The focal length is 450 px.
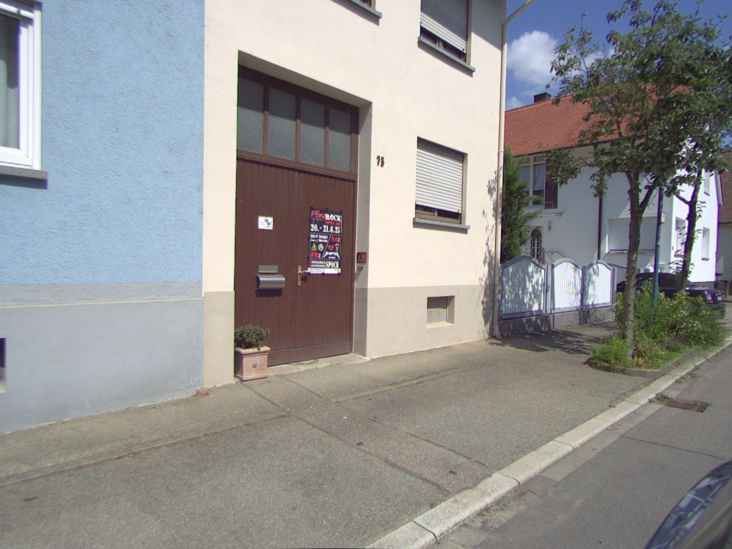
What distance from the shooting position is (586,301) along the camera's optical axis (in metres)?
12.2

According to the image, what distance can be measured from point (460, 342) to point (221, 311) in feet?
15.2

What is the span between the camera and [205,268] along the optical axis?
4.64m

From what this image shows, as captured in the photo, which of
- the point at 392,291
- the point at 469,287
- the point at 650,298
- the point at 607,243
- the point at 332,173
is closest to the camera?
the point at 332,173

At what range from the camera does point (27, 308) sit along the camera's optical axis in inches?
136

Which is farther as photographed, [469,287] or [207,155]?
[469,287]

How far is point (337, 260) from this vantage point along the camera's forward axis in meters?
6.35

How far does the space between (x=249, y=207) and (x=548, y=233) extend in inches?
690

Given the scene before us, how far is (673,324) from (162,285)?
9.54 meters

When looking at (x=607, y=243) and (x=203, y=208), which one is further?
(x=607, y=243)

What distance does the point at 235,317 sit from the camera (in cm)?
492

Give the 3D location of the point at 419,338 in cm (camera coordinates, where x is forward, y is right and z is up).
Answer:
(737, 84, -99)

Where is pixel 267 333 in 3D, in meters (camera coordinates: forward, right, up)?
(5.21, -1.14, -0.66)

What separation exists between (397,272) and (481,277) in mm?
2439

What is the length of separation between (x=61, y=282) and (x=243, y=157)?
235 centimetres

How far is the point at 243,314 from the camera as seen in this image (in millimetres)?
5279

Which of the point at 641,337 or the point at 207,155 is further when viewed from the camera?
the point at 641,337

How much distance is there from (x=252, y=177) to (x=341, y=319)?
7.51ft

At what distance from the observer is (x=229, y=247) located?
483 centimetres

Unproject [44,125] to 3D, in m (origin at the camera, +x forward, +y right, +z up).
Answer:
(3.55, -2.64, 1.18)

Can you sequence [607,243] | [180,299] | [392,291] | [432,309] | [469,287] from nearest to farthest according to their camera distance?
[180,299] → [392,291] → [432,309] → [469,287] → [607,243]

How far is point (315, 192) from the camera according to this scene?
6.03m

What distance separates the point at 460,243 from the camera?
319 inches
